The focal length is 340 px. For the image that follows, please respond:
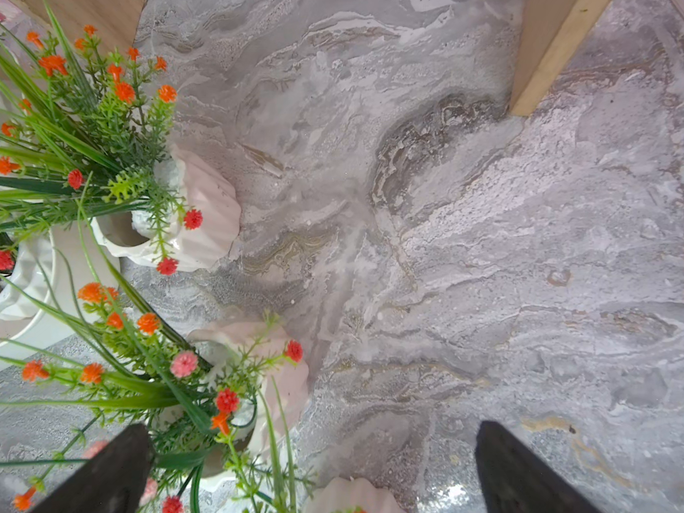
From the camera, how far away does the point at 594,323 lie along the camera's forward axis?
0.802 feet

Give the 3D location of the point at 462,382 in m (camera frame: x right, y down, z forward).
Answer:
(0.083, 0.083, 0.251)

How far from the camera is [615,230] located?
0.250m

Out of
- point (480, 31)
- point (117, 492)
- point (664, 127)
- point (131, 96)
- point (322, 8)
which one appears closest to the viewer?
point (117, 492)

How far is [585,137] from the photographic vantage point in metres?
0.260

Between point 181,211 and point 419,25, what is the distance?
25.0 centimetres

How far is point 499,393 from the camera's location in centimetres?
24.7

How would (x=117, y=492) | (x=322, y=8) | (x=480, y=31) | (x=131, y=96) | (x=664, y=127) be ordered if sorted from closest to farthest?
(x=117, y=492), (x=131, y=96), (x=664, y=127), (x=480, y=31), (x=322, y=8)

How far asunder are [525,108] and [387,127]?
99 mm

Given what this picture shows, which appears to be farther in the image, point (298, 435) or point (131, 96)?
point (298, 435)

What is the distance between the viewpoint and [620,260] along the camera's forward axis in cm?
24.7

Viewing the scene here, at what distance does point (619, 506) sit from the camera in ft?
0.753

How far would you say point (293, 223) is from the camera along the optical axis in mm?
284

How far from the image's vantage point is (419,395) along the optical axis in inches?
9.98

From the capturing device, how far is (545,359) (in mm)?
245

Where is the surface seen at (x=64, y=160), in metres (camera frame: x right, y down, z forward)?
(-0.150, -0.048, 0.167)

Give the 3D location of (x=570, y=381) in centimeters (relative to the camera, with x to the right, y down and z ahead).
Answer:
(15.0, 7.7, 24.2)

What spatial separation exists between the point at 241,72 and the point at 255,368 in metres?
0.264

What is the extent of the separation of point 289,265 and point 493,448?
209 mm

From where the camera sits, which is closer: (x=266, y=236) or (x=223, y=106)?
(x=266, y=236)

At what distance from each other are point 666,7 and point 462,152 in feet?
0.544

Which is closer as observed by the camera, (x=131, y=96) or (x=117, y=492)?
(x=117, y=492)

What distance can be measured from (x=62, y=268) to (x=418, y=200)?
27.3cm
